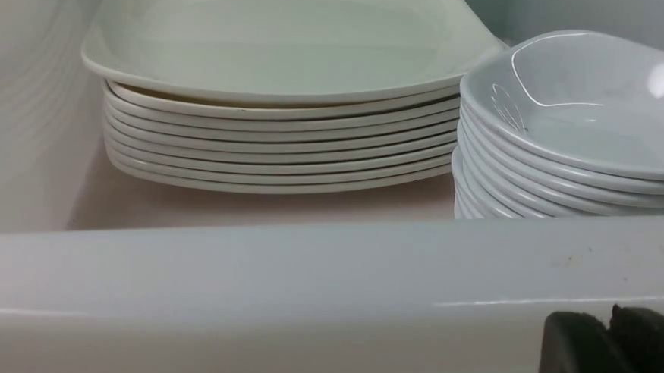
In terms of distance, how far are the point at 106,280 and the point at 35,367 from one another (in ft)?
0.072

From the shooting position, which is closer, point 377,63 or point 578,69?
point 578,69

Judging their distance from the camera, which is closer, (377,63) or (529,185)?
(529,185)

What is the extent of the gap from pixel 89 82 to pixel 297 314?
35.0cm

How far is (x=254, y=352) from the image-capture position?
12.8 cm

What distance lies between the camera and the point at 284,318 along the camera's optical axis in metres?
0.126

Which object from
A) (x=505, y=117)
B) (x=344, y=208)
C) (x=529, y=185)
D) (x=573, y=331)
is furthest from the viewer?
(x=344, y=208)

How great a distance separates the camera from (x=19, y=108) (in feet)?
1.121

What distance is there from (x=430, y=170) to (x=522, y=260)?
0.254m

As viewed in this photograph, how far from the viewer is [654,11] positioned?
0.398 metres

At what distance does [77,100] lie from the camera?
1.364 feet

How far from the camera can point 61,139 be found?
0.388 meters

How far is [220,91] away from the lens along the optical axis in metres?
0.340

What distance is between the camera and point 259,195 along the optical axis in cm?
40.2

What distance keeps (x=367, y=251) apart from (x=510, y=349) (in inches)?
1.29

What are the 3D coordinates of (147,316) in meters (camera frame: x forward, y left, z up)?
(0.125, 0.033, -0.024)

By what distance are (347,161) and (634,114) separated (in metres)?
0.146

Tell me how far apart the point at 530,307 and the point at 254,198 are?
286 millimetres

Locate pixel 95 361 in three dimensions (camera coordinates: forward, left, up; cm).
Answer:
(13.0, 4.4, -3.3)

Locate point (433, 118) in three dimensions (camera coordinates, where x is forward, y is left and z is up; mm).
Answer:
(367, -55, 37)

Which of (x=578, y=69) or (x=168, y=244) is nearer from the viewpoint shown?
(x=168, y=244)

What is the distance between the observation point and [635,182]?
25.5cm

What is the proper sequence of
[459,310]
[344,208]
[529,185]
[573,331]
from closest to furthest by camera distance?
1. [573,331]
2. [459,310]
3. [529,185]
4. [344,208]
